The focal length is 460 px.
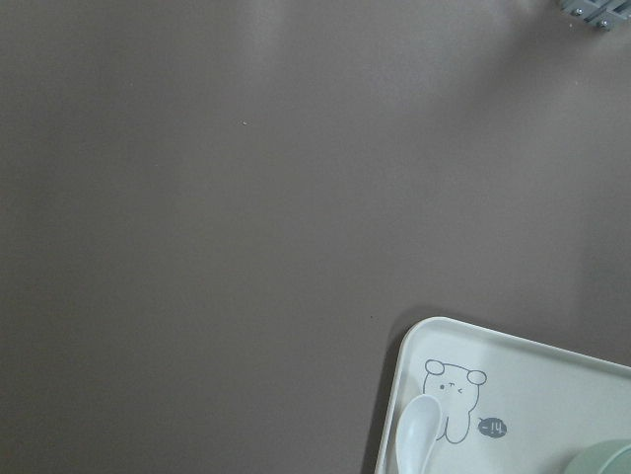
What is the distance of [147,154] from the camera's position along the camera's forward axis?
1.110ft

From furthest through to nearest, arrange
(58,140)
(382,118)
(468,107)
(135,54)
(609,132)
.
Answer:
(609,132)
(468,107)
(382,118)
(135,54)
(58,140)

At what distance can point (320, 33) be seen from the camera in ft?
1.276

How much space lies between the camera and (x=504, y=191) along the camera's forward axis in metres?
0.423

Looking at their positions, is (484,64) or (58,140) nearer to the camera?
(58,140)

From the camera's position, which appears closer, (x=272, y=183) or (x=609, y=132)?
(x=272, y=183)

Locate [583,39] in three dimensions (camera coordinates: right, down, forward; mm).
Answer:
(276, -206, 472)

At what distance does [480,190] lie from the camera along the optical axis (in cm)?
41.6

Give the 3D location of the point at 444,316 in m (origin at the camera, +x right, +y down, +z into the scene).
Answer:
(0.109, 0.065, 0.392)

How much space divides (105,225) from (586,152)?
1.458 ft

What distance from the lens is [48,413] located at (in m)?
0.302

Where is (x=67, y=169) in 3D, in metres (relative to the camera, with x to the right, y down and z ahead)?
(-0.175, -0.049, 0.322)

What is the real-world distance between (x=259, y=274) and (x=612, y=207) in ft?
1.185

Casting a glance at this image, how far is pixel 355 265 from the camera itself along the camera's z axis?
37.4cm

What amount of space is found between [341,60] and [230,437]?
31.3cm

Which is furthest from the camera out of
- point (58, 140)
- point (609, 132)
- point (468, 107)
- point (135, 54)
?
point (609, 132)

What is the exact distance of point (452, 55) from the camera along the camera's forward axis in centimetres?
42.4

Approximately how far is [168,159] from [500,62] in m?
0.322

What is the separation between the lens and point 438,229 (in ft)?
1.311

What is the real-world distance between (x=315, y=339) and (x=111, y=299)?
0.151m

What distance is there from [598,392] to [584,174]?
0.684 ft

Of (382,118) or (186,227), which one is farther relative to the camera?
(382,118)

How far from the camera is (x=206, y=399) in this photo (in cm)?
33.0
